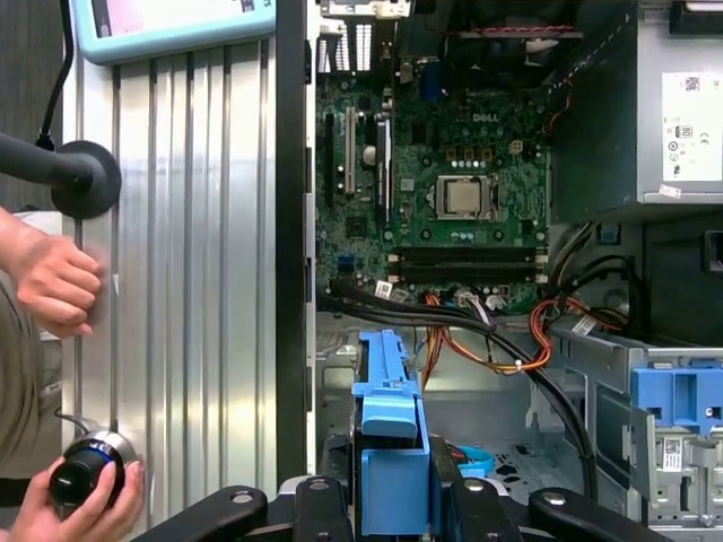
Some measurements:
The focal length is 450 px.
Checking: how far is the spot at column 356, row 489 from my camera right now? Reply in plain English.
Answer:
138 mm from the camera.
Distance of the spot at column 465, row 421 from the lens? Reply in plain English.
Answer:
About 481 mm.
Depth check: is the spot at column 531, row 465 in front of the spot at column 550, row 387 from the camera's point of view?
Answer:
No.
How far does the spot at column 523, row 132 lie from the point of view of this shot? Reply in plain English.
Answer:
Roughly 461 mm.
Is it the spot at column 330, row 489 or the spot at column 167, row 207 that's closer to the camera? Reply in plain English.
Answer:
The closer one is the spot at column 330, row 489.
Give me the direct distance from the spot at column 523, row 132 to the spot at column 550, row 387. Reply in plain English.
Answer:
Looks like 258 mm.
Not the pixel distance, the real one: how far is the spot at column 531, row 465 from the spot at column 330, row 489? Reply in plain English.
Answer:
About 400 mm, straight-line.
